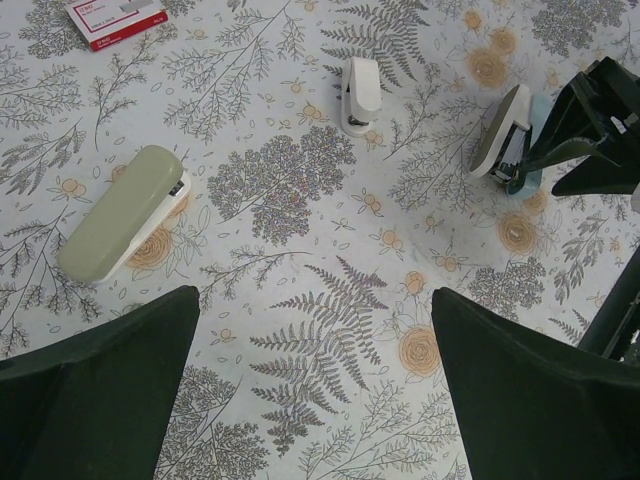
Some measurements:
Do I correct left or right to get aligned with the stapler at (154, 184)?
left
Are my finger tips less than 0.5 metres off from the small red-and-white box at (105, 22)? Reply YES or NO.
YES
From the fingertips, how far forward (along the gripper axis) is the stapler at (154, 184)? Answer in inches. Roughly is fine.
5 inches
